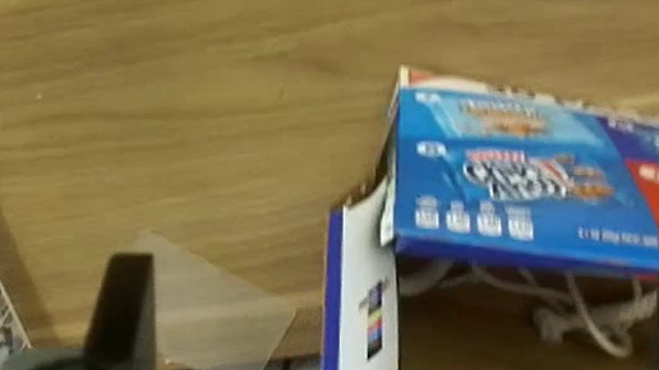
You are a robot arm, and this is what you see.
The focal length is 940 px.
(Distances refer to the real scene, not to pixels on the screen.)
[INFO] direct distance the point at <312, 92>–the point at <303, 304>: 170 millimetres.
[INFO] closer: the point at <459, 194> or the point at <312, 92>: The point at <459, 194>.
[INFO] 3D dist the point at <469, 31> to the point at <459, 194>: 194 millimetres.
